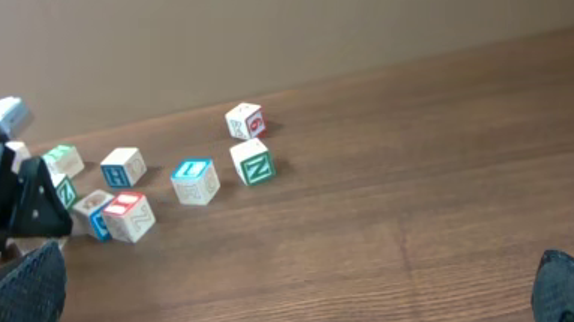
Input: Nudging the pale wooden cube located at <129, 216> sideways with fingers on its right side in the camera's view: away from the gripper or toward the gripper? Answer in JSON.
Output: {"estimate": "away from the gripper"}
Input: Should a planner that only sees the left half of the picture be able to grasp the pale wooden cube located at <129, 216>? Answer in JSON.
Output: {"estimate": "yes"}
